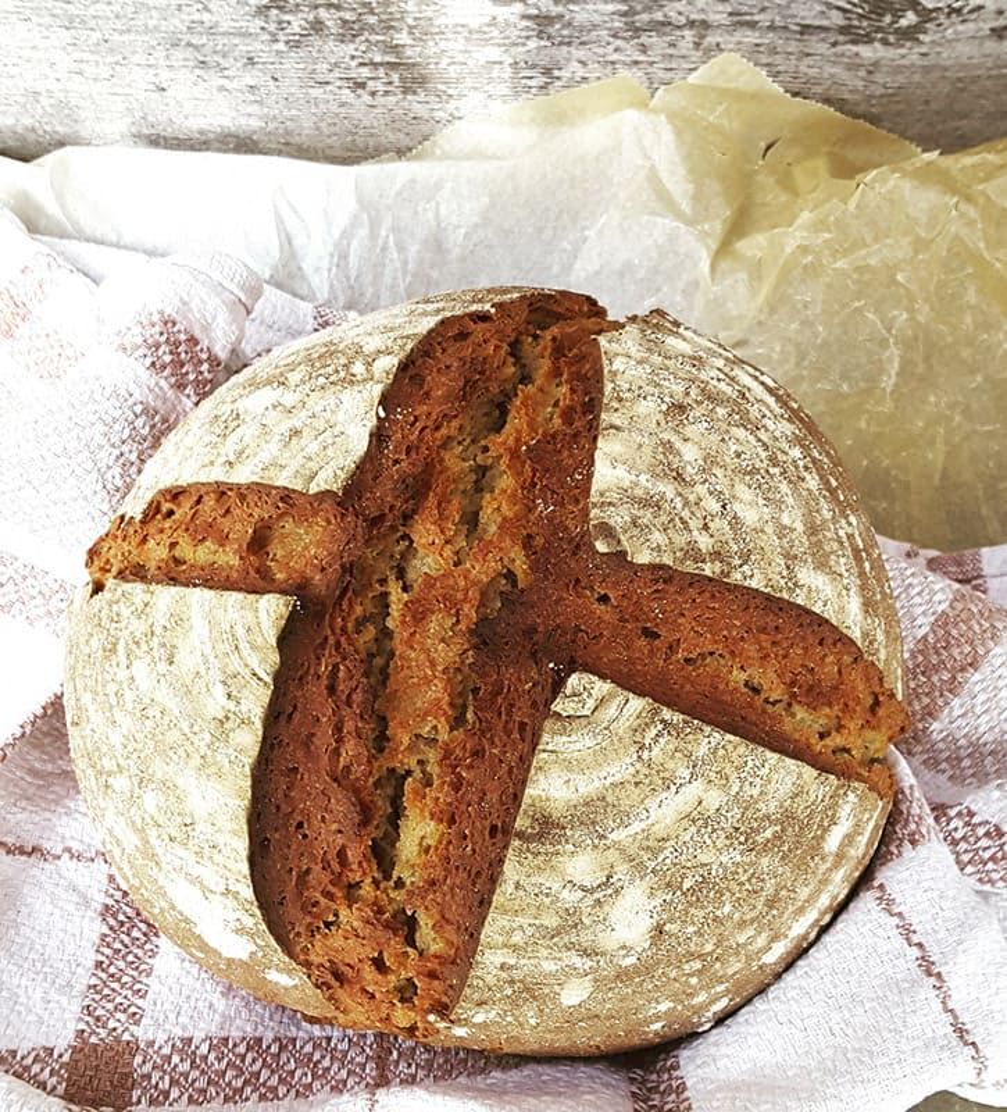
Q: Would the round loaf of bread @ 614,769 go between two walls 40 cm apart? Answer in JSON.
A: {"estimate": true}
